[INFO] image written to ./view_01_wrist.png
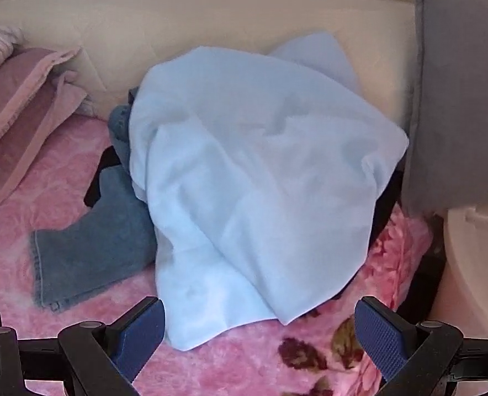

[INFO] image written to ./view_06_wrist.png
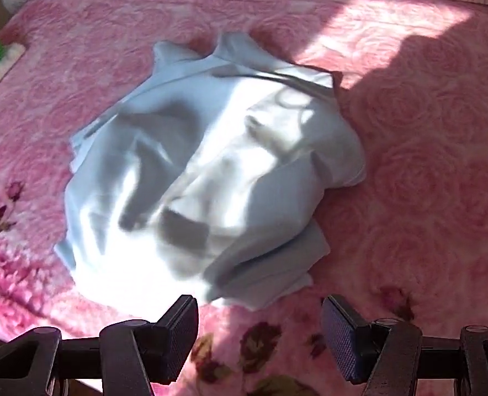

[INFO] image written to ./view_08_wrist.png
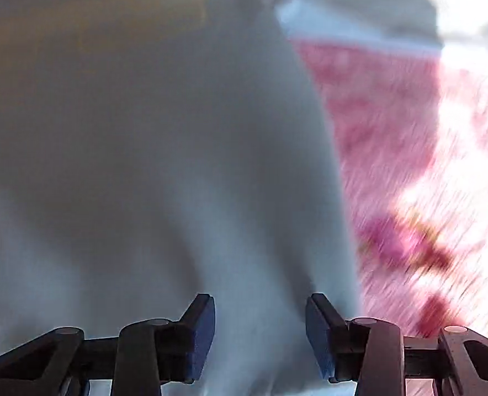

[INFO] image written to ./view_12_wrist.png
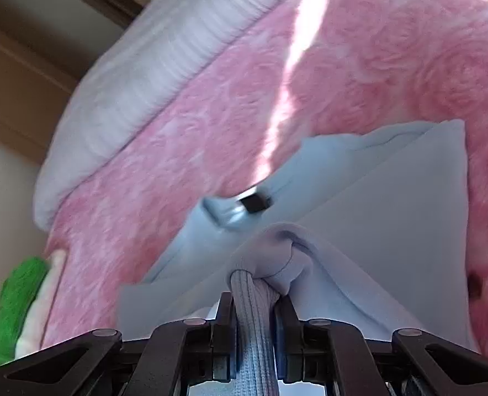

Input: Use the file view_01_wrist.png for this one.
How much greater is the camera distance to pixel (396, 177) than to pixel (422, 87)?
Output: Around 8.9 cm
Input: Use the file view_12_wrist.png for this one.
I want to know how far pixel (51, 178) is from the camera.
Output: Around 115.7 cm
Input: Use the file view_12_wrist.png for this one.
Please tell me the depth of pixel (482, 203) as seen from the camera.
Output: Around 25.0 cm
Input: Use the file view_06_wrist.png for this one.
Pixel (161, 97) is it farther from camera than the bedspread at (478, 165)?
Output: Yep
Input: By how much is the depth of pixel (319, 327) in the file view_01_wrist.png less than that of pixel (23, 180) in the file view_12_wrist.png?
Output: 147.0 cm
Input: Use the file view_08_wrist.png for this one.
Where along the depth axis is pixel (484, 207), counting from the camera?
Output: Around 20.2 cm
